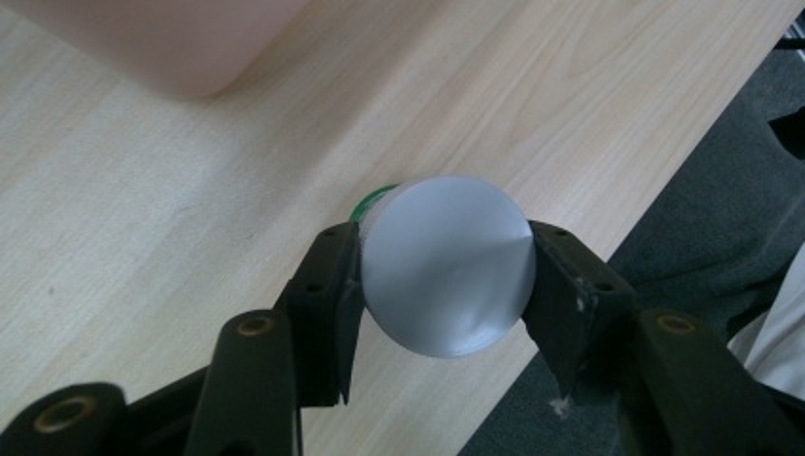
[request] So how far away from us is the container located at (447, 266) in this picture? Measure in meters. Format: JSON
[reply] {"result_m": 0.086}
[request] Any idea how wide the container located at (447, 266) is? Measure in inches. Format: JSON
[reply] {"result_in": 1.5}
